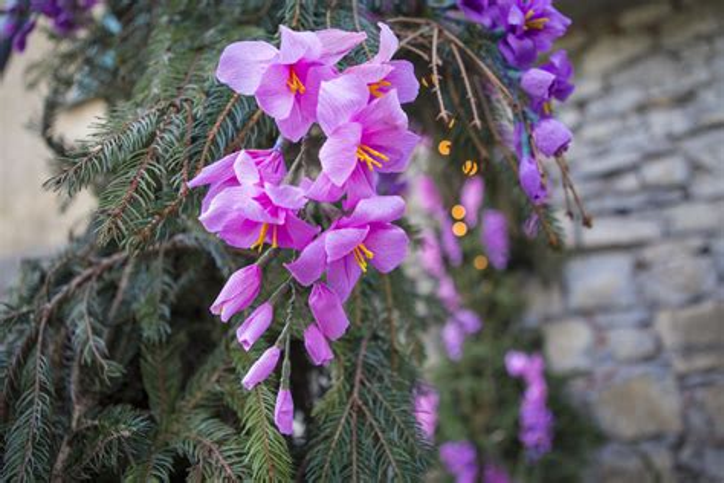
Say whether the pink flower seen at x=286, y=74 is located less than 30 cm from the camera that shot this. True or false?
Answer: False.
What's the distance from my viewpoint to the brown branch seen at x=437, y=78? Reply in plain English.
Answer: The brown branch seen at x=437, y=78 appears at a camera distance of 88.0 cm.
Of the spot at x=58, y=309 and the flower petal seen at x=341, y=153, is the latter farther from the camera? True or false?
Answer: False.
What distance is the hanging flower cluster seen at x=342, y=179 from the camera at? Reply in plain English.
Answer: Relative to the camera, the hanging flower cluster seen at x=342, y=179 sits at a depth of 77.2 cm.
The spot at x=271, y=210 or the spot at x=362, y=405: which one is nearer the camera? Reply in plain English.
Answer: Looking at the spot at x=271, y=210 and the spot at x=362, y=405, what sits nearer the lens is the spot at x=271, y=210.
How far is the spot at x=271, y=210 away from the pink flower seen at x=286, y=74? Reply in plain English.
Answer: The segment joining the spot at x=271, y=210 and the pink flower seen at x=286, y=74 has a length of 10.7 cm.
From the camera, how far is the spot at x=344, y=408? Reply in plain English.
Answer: Looking through the camera, the spot at x=344, y=408 is about 97.4 cm away.
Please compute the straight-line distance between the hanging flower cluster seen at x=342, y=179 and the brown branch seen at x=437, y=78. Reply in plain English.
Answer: The Euclidean distance from the hanging flower cluster seen at x=342, y=179 to the brown branch seen at x=437, y=78 measures 16.3 cm.
